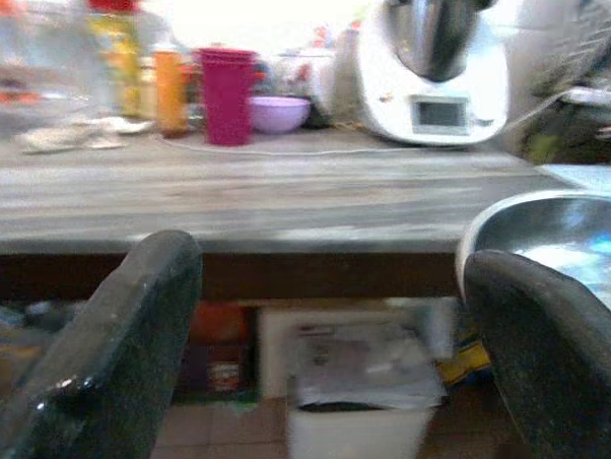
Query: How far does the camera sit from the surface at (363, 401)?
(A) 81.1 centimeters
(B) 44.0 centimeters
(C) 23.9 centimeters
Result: (A) 81.1 centimeters
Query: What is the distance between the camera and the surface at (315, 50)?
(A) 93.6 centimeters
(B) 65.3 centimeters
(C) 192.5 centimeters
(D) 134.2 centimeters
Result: (A) 93.6 centimeters
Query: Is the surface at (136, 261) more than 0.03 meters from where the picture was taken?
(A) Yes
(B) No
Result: (A) Yes
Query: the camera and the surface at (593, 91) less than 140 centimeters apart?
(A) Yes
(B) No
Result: (A) Yes
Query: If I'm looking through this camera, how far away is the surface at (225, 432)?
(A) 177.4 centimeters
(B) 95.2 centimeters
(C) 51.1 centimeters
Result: (B) 95.2 centimeters
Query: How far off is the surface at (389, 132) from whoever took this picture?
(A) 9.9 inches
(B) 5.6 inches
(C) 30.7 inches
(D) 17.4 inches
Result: (C) 30.7 inches
